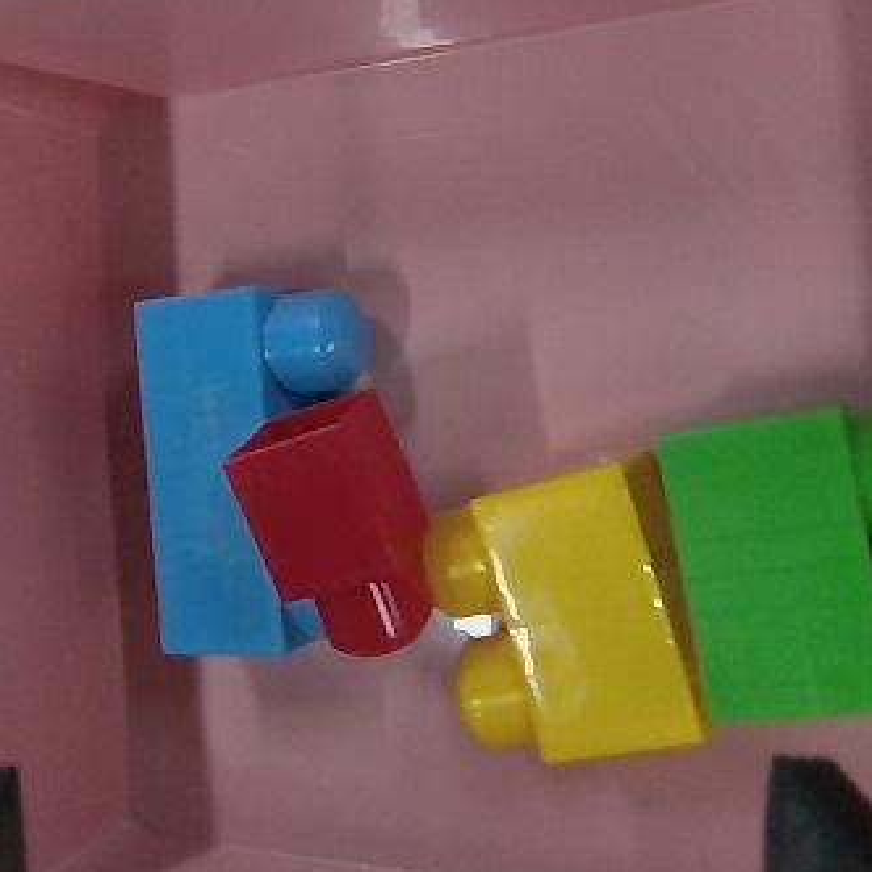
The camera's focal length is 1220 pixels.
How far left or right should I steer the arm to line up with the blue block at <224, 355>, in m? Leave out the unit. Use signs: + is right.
-0.031
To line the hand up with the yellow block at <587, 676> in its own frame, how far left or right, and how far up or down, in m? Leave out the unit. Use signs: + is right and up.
(+0.053, -0.028)
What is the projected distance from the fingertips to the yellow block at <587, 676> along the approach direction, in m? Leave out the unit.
0.111
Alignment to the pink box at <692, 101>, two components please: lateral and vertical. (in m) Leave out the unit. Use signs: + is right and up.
(+0.083, +0.102)
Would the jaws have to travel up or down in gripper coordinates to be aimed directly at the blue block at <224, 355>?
up
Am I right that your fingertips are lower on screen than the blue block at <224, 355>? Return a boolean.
True
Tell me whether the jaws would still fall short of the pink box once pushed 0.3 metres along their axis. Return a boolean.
False
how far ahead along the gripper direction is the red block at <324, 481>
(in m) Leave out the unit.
0.126
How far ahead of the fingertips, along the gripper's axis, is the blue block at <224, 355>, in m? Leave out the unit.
0.160
